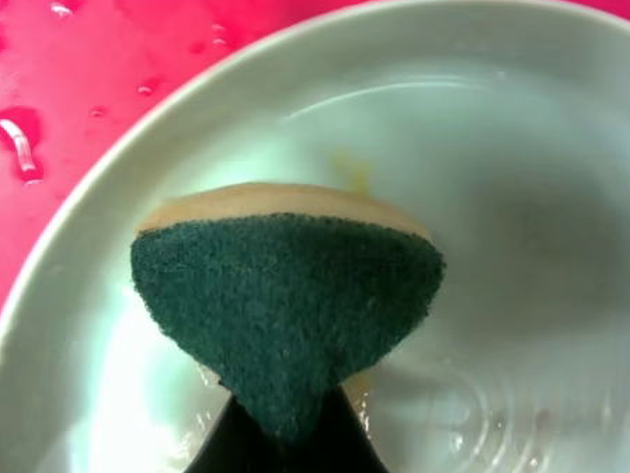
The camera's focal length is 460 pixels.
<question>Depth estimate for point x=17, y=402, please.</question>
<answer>Point x=17, y=402 sits about 4 in away.</answer>
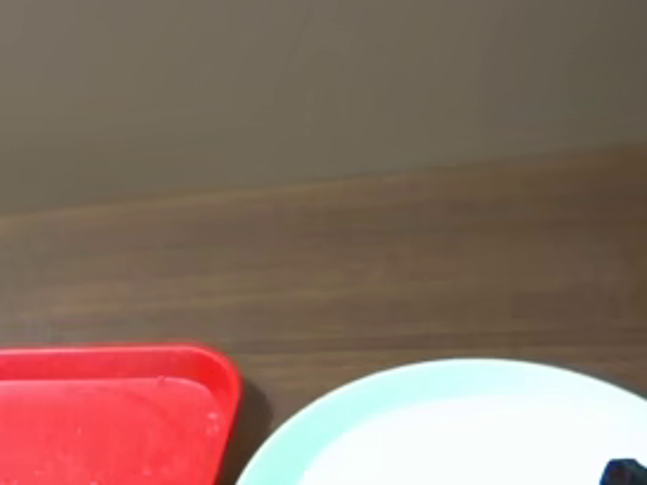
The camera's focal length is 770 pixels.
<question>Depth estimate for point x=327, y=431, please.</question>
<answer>Point x=327, y=431 sits about 14 in away.</answer>
